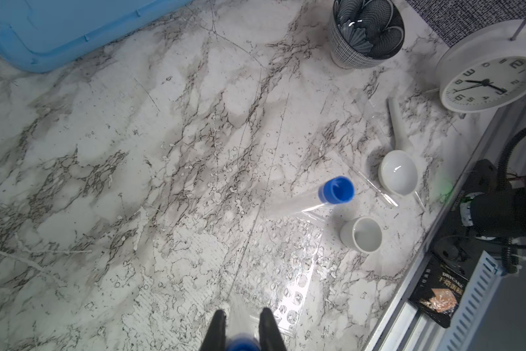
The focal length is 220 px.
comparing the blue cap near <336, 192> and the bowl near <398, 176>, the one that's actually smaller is the blue cap.
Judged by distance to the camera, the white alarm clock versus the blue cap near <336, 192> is farther.
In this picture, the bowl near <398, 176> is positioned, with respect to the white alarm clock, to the left.
